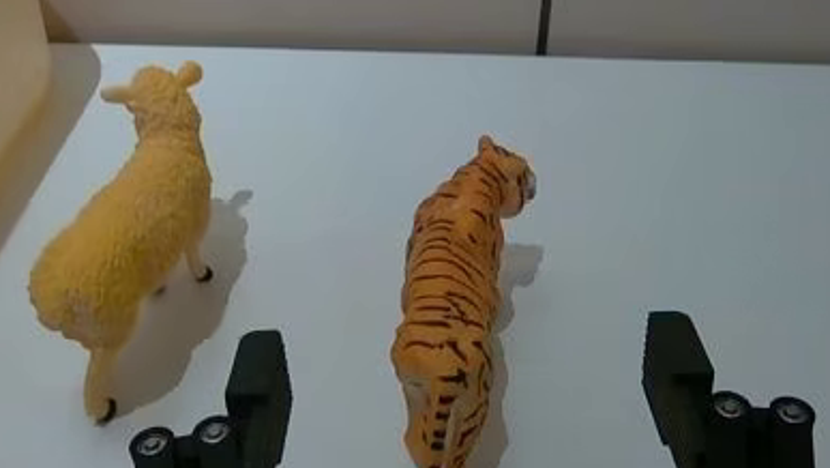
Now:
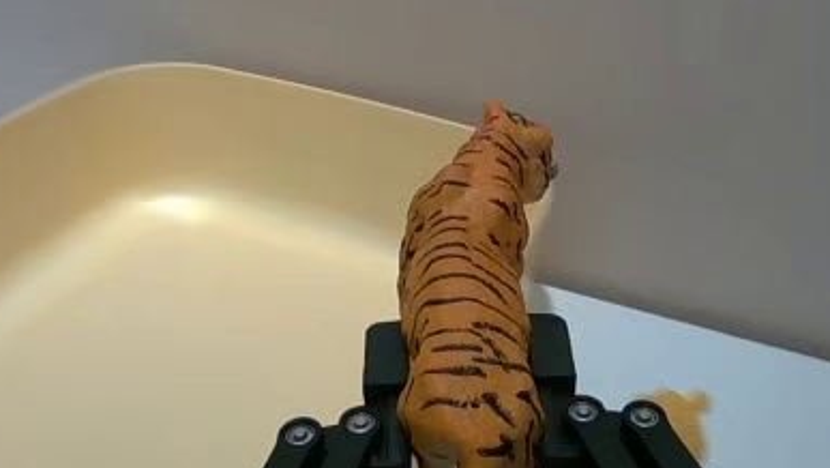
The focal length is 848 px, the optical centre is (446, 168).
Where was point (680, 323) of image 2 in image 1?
[249, 42]
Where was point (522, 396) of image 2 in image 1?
moved
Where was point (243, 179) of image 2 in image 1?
out of view
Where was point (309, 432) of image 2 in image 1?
on the gripper
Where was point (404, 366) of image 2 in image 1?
on the gripper
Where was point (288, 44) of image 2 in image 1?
out of view
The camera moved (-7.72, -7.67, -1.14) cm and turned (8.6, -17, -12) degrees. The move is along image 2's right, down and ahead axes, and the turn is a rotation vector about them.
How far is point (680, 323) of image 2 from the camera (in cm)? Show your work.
In image 1: (249, 42)
Lens distortion: small
Corrected for the turn = (249, 42) rotated by (-8.6, 17, 12) degrees = (520, 161)
Disparity in y = 161 − 323 = -162 px
Pixels from centre = 161 − 168 = -7 px
Depth = (focal length × move down − pixels from centre × move ahead) ÷ disparity = (848 × (-7.67) − (-7) × (-1.14)) ÷ (-162) = (-6504.16 − 7.98) ÷ (-162) = -6512.14 ÷ (-162) = 40.2 cm
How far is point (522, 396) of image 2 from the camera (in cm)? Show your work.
In image 1: it moved, so can't triangulate
Depth by eye ≈ 14.9 cm
